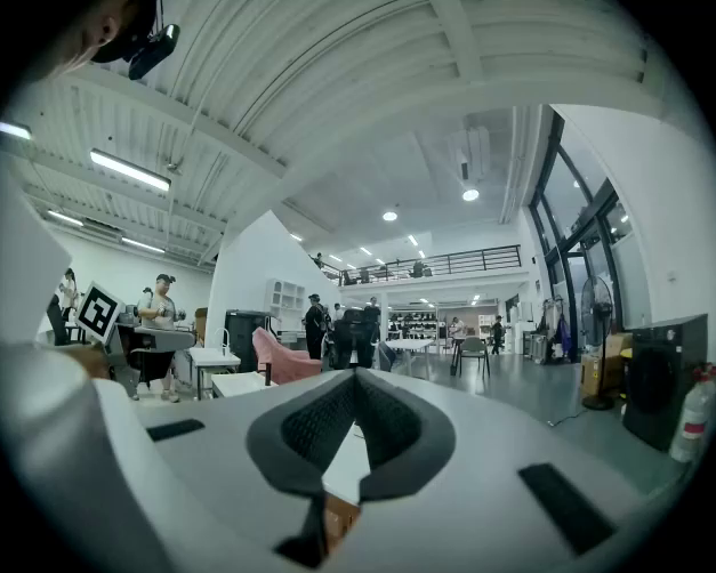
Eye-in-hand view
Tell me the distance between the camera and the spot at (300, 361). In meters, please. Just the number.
1.50
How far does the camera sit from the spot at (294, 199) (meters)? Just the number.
6.21
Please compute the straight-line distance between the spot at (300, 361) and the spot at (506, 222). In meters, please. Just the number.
7.27
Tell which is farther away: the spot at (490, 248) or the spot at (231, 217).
spot at (490, 248)
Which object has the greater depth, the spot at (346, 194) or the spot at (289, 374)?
spot at (346, 194)
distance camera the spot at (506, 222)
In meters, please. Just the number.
4.77
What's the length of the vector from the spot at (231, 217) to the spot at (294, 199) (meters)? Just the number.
4.51
